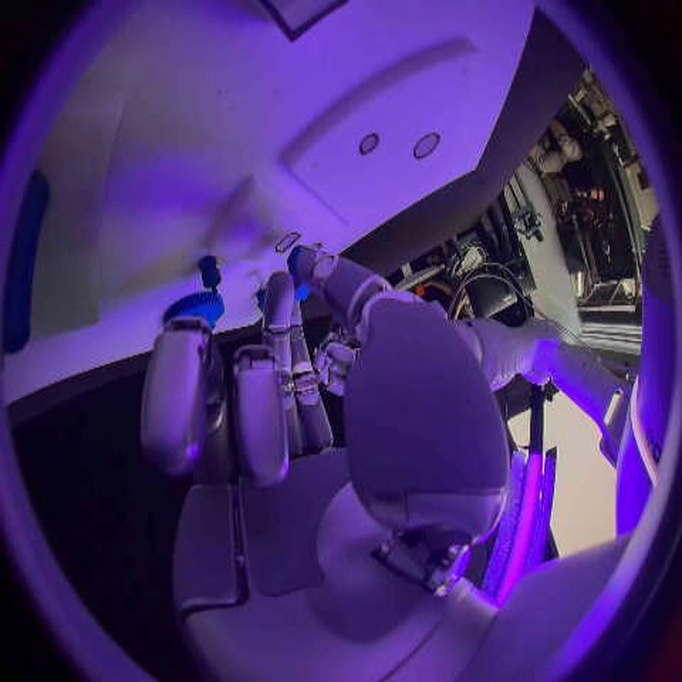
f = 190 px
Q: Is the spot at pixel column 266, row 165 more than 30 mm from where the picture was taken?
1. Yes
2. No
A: 1
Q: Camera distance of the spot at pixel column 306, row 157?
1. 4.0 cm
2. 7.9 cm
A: 2
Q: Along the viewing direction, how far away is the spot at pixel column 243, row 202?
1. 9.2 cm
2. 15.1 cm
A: 1
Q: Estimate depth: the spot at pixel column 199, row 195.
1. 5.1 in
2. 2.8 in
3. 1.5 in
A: 2
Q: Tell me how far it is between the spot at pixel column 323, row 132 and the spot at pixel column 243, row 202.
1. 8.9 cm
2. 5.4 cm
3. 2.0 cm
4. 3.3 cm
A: 2
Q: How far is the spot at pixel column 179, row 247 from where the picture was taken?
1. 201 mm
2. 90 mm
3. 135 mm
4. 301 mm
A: 2
